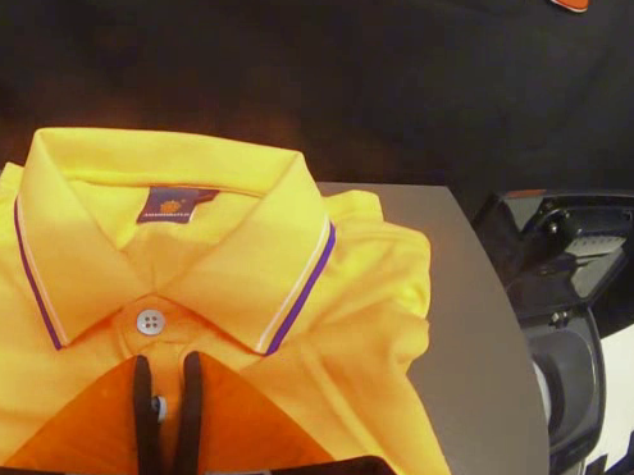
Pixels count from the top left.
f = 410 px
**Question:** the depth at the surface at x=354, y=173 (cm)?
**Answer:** It's about 76.4 cm away.

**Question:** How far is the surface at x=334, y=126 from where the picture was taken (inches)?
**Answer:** About 26.3 in from the camera.

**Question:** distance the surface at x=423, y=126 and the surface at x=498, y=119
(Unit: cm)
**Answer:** They're about 20.0 cm apart.

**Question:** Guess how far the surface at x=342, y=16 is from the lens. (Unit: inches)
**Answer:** 20.4 in, roughly.

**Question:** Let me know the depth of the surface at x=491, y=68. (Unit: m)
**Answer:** Close to 0.663 m.

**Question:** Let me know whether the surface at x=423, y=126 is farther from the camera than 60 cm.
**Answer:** yes

